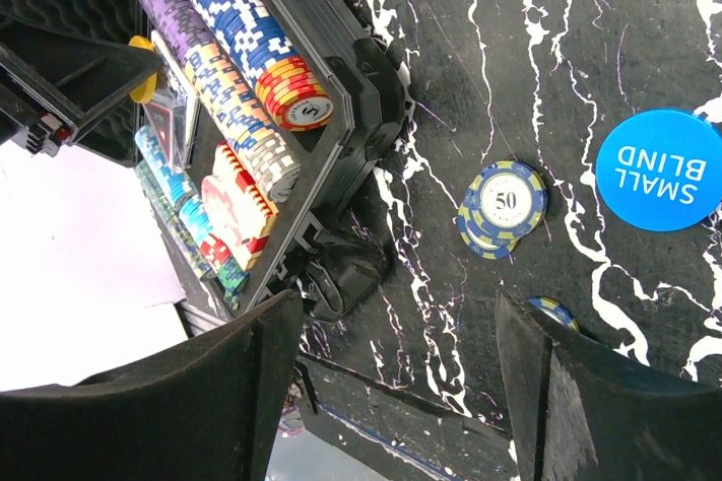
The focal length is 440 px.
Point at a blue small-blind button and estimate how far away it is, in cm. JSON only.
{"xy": [664, 156], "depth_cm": 17.2}
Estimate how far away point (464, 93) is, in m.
0.23
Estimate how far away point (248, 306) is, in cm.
40.7
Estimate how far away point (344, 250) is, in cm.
30.8
